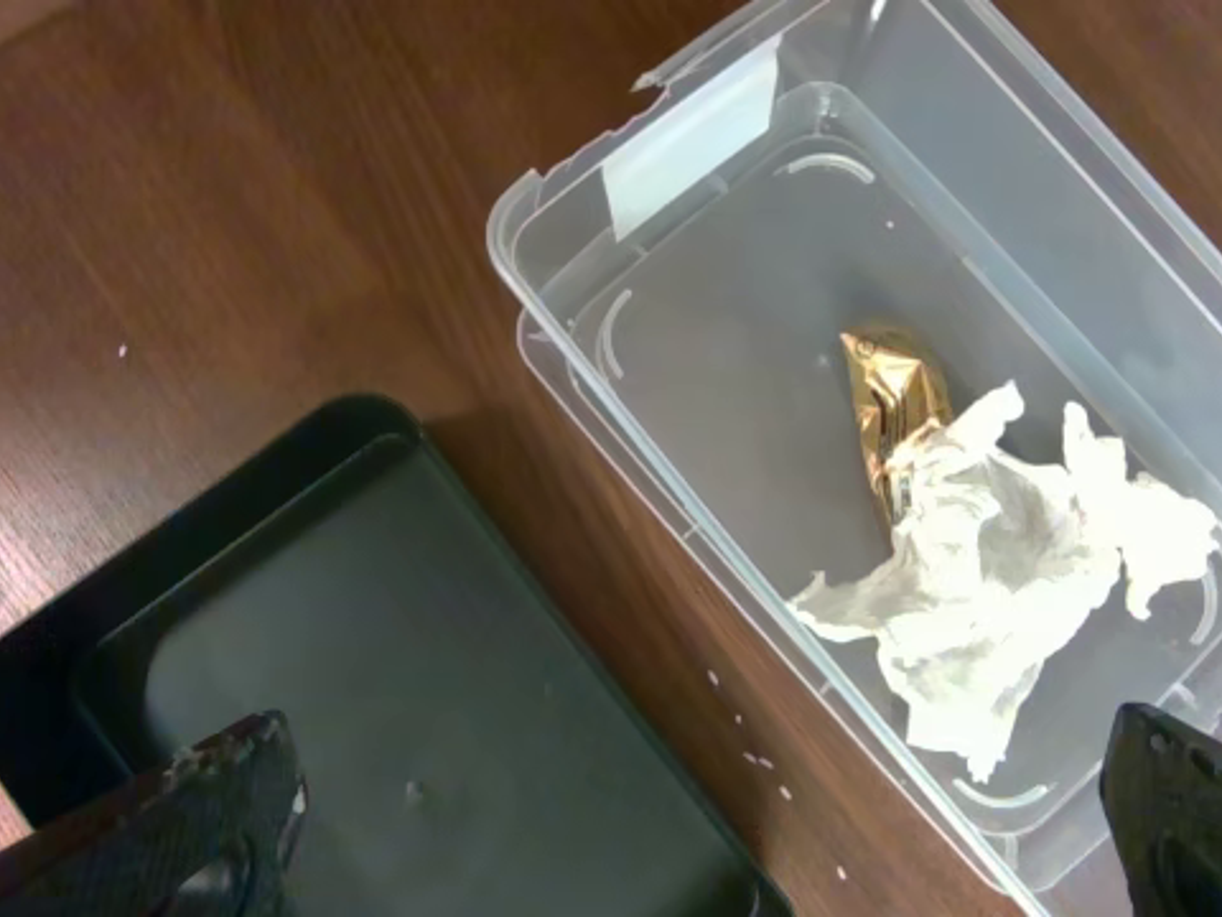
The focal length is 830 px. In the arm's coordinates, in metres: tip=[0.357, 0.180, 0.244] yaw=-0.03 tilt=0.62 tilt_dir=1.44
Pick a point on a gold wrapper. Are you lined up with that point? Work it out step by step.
Gold wrapper: pixel (897, 383)
Spot straight below the gripper: (665, 636)
Error right in the picture ≈ 0.090 m
Error up in the picture ≈ 0.102 m
Picture right, in the arm's axes = (cos(yaw), sin(yaw)) = (cos(-0.03), sin(-0.03)) = (1.000, -0.030)
Picture up, in the arm's axes = (-sin(yaw), cos(yaw)) = (0.030, 1.000)
Move = error right × picture right + error up × picture up = 0.090 × (1.000, -0.030) + 0.102 × (0.030, 1.000) = (0.093, 0.099) m
Goal = tip + move = (0.357, 0.180) + (0.093, 0.099) = (0.450, 0.279) m
Length of the move = √(0.093² + 0.099²) = 0.136 m
Lined up (within 0.02 m)? 0.136 ≥ 0.02, so no
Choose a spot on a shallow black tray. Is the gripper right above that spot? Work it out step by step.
Shallow black tray: pixel (327, 597)
Spot straight below the gripper: (665, 636)
Error right in the picture ≈ -0.139 m
Error up in the picture ≈ 0.015 m
Picture right, in the arm's axes = (cos(yaw), sin(yaw)) = (cos(-0.03), sin(-0.03)) = (1.000, -0.030)
Picture up, in the arm's axes = (-sin(yaw), cos(yaw)) = (0.030, 1.000)
Move = error right × picture right + error up × picture up = -0.139 × (1.000, -0.030) + 0.015 × (0.030, 1.000) = (-0.139, 0.019) m
Goal = tip + move = (0.357, 0.180) + (-0.139, 0.019) = (0.218, 0.199) m
Length of the move = √((-0.139)² + 0.019²) = 0.140 m
Lined up (within 0.02 m)? 0.140 ≥ 0.02, so no
